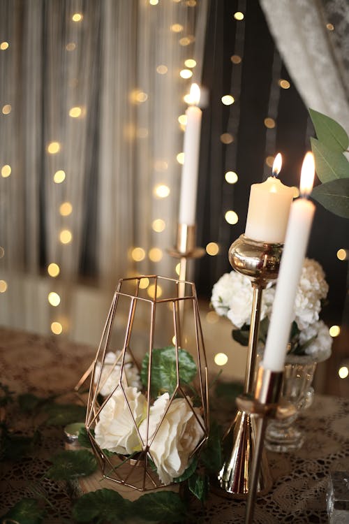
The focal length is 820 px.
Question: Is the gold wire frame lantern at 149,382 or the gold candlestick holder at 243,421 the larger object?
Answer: gold candlestick holder

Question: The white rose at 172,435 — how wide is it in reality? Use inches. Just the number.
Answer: 2.4

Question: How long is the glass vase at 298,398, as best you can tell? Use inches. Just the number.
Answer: 4.5

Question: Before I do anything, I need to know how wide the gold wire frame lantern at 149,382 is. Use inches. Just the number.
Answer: 5.0

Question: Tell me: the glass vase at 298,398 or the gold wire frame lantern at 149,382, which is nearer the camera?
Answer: gold wire frame lantern

